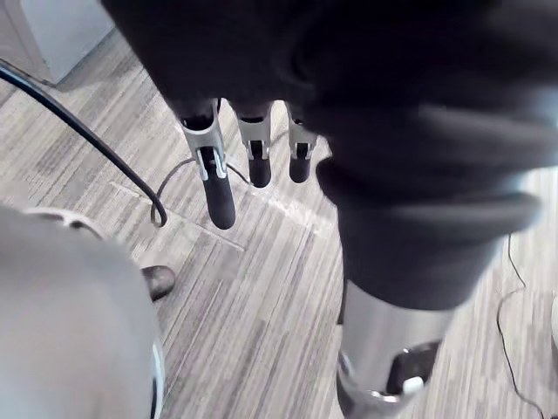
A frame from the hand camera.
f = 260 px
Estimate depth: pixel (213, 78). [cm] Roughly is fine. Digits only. 6
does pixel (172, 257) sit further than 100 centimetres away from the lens No
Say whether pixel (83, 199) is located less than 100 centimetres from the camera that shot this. Yes
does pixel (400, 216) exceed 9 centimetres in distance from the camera No
